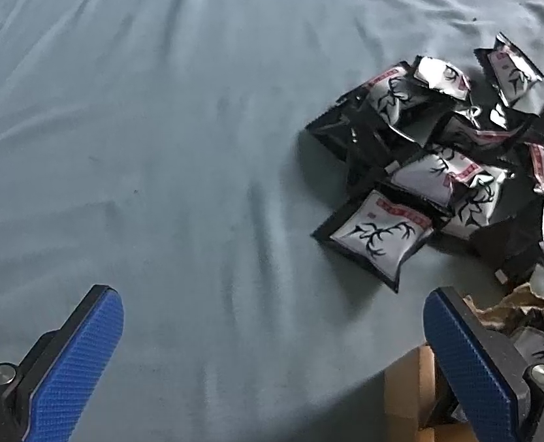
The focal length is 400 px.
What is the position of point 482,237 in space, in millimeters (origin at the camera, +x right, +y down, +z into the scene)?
(128, 13, 224)

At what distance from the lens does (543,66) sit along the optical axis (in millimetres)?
300

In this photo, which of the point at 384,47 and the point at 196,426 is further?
the point at 384,47

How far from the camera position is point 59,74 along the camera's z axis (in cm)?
37.5

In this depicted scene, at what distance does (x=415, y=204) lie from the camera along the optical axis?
0.783 feet

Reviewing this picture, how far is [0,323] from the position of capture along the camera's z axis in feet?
0.810

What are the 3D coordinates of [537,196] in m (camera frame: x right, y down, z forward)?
(0.177, -0.011, 0.228)

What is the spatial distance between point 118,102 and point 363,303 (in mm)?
271

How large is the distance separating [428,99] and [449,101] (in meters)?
0.017

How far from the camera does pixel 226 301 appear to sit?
24.4 cm

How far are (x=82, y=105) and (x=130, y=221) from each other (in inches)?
5.89

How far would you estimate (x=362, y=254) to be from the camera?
23.5cm

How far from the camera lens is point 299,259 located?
0.251 meters

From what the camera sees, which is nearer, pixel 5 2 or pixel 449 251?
pixel 449 251

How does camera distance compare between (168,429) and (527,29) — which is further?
(527,29)

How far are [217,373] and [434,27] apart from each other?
0.357 meters

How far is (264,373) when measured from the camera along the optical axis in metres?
0.221
